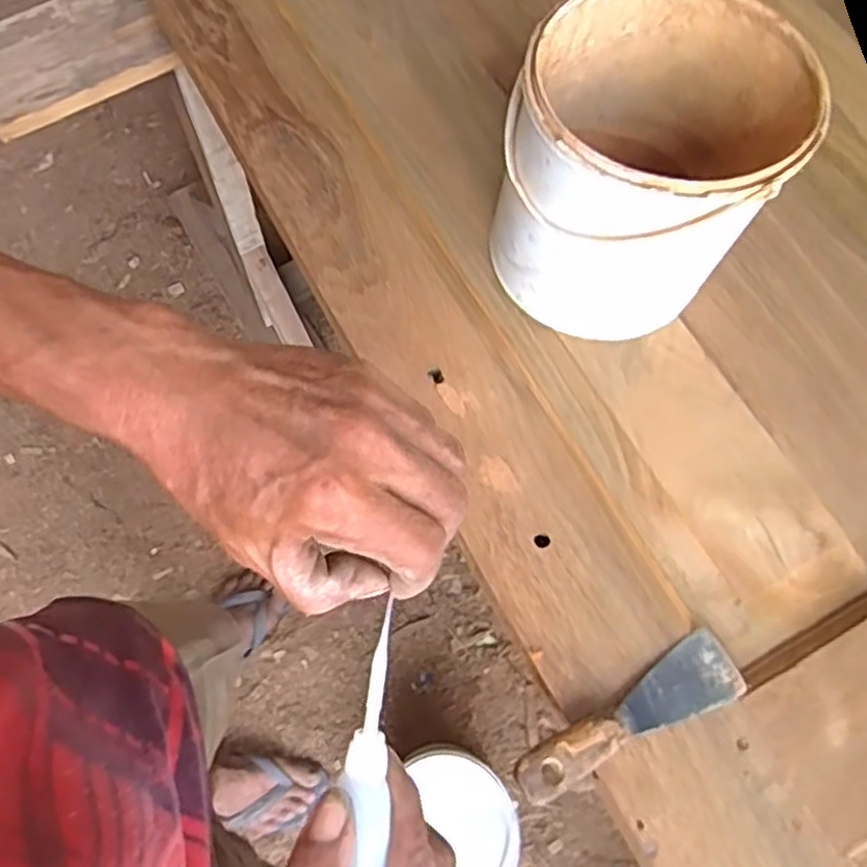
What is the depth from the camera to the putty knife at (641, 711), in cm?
48.3
